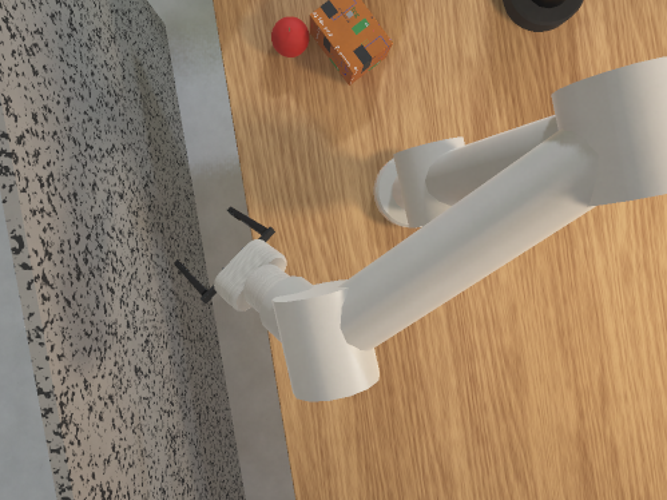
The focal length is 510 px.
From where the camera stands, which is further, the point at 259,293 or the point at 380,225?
the point at 380,225

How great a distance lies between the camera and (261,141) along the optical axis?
828 mm

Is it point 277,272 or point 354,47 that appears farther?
point 354,47

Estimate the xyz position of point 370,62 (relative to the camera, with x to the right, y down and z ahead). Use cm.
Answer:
(5.7, -28.7, 77.6)

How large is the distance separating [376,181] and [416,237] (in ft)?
1.19

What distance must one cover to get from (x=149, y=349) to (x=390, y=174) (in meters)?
0.53

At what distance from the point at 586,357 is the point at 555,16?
550 millimetres

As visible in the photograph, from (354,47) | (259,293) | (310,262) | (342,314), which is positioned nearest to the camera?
(342,314)

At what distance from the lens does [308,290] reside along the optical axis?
1.733 feet

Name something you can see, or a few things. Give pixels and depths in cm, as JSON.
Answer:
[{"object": "box", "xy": [349, 35], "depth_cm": 75.5}]

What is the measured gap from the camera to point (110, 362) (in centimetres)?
73.5

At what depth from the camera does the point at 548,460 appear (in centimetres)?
88.2

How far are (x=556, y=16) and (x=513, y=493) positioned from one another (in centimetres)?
77.7

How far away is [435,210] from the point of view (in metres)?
0.64

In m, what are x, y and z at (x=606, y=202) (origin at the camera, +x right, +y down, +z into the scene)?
(0.213, -0.037, 0.412)

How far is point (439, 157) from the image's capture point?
0.63 meters

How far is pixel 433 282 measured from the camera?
1.495ft

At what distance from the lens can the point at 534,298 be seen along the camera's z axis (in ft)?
2.84
